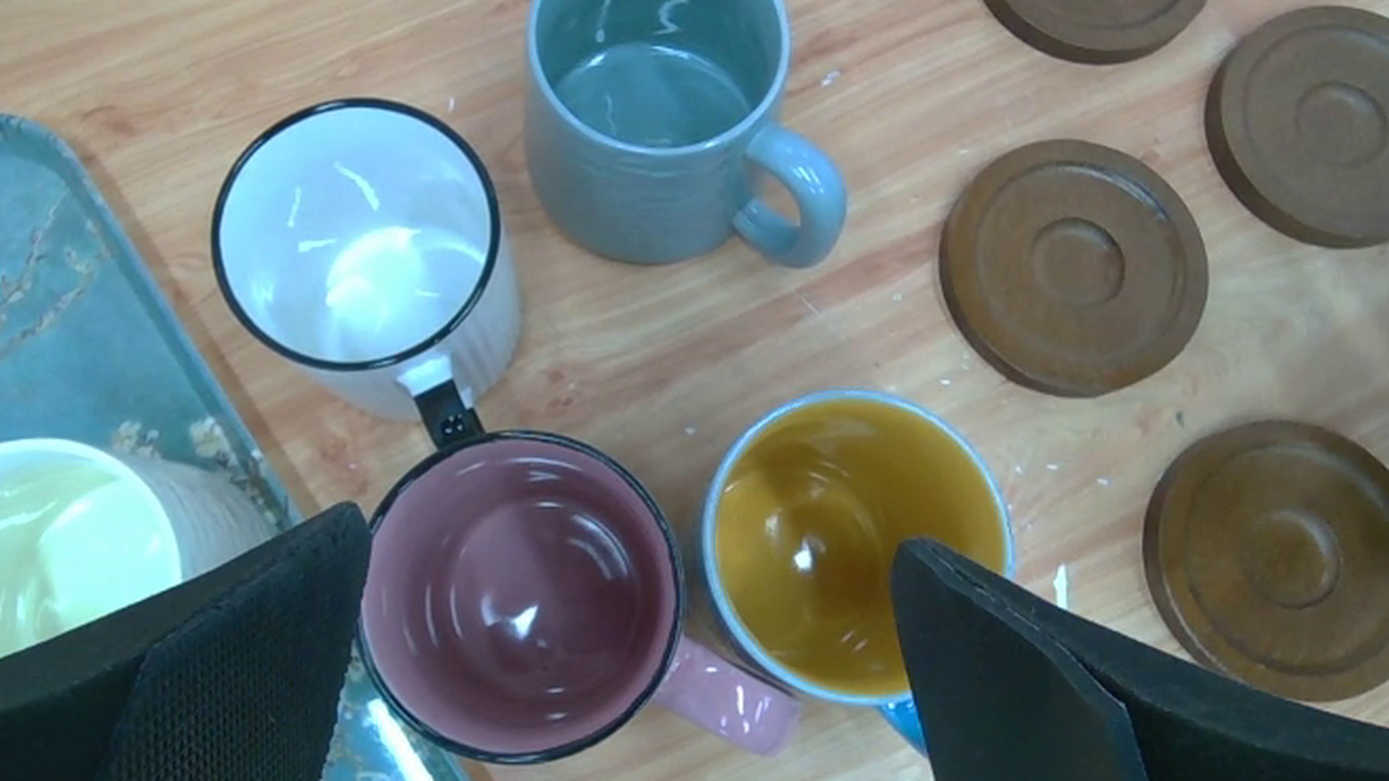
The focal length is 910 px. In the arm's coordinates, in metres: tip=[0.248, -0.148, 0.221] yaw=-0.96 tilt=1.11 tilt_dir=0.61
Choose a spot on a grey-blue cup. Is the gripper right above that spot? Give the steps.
Grey-blue cup: pixel (661, 17)
Spot straight below the gripper: (622, 600)
Error right in the image ≈ 0.011 m
Error up in the image ≈ 0.229 m
Image right, in the arm's axes = (cos(yaw), sin(yaw)) = (cos(-0.96), sin(-0.96)) = (0.574, -0.819)
Image up, in the arm's axes = (-sin(yaw), cos(yaw)) = (0.819, 0.574)
Move = error right * image right + error up * image up = 0.011 * (0.574, -0.819) + 0.229 * (0.819, 0.574) = (0.194, 0.122) m
Target = tip + move = (0.248, -0.148) + (0.194, 0.122) = (0.442, -0.026) m
Length of the move = sqrt(0.194^2 + 0.122^2) = 0.229 m
Lined up (within 0.02 m)? 0.229 >= 0.02, so no
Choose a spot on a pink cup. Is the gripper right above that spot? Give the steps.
Pink cup: pixel (524, 640)
Spot straight below the gripper: (622, 600)
Error right in the image ≈ -0.036 m
Error up in the image ≈ -0.015 m
Image right, in the arm's axes = (cos(yaw), sin(yaw)) = (cos(-0.96), sin(-0.96)) = (0.574, -0.819)
Image up, in the arm's axes = (-sin(yaw), cos(yaw)) = (0.819, 0.574)
Move = error right * image right + error up * image up = -0.036 * (0.574, -0.819) + (-0.015) * (0.819, 0.574) = (-0.033, 0.021) m
Target = tip + move = (0.248, -0.148) + (-0.033, 0.021) = (0.215, -0.127) m
Length of the move = sqrt((-0.033)^2 + 0.021^2) = 0.039 m
Lined up (within 0.02 m)? 0.039 >= 0.02, so no
